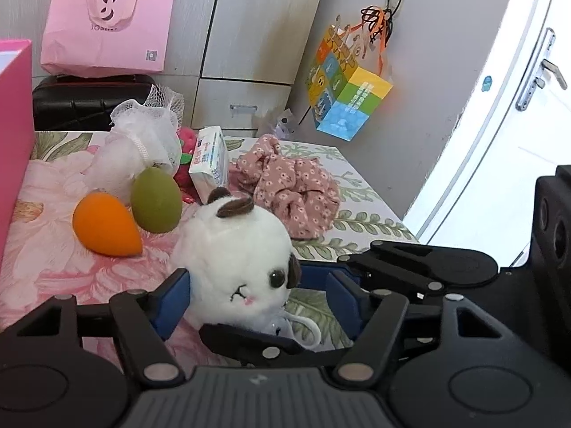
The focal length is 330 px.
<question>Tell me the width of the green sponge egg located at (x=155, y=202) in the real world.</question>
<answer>approximately 0.039 meters</answer>
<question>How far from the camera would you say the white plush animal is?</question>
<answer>approximately 0.154 meters</answer>
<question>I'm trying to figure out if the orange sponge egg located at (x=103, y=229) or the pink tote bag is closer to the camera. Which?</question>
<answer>the orange sponge egg</answer>
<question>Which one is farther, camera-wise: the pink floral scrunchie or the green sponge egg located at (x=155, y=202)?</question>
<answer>the pink floral scrunchie</answer>
